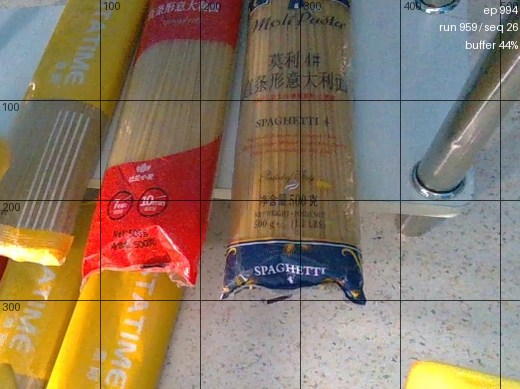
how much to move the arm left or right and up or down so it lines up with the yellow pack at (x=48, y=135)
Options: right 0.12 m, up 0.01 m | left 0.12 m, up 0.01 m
left 0.12 m, up 0.01 m

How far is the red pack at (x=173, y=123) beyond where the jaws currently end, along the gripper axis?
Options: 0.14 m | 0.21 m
0.21 m

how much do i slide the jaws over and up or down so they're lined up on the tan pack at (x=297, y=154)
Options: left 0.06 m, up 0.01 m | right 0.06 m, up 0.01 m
right 0.06 m, up 0.01 m

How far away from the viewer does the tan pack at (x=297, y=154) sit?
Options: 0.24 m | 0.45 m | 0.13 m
0.24 m

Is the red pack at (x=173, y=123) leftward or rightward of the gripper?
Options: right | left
left

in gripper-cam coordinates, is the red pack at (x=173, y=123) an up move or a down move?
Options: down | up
up

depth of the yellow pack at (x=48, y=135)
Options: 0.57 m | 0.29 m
0.29 m

